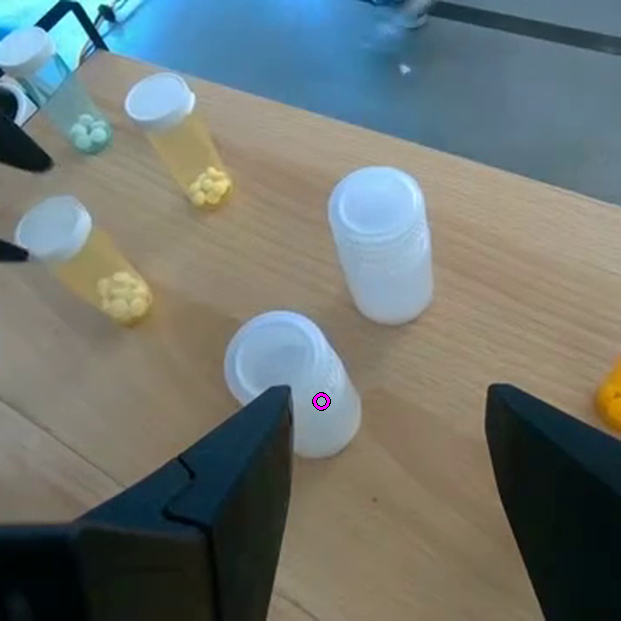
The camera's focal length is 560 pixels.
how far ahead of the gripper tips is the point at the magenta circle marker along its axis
5.4 cm.
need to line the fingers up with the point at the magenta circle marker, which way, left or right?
Left.
